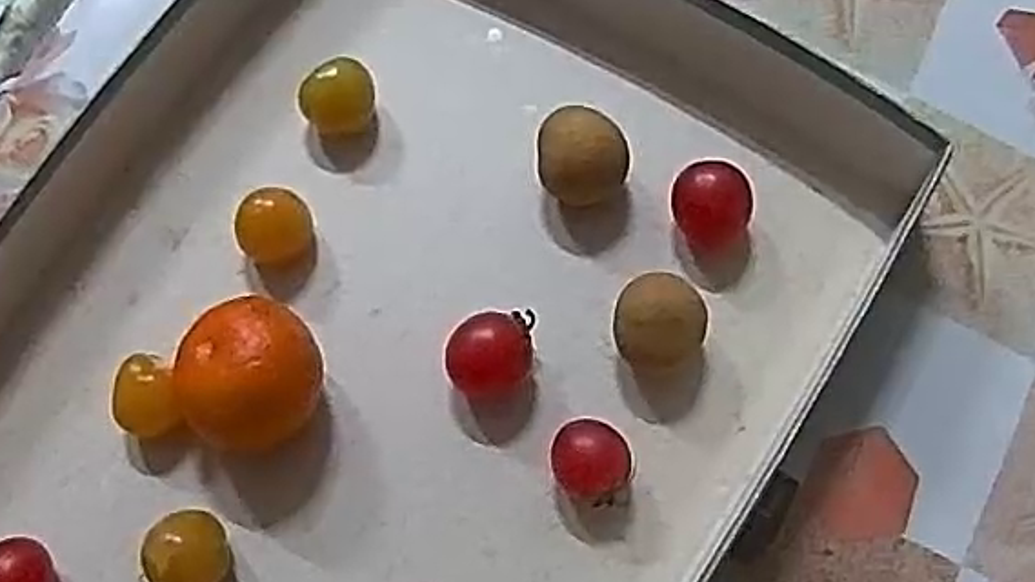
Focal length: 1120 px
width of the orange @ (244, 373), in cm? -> Somewhere near 3.8 cm.
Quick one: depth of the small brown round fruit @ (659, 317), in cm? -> Depth: 28.0 cm.
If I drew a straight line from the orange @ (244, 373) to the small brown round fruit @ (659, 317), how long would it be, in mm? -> Somewhere around 104 mm.
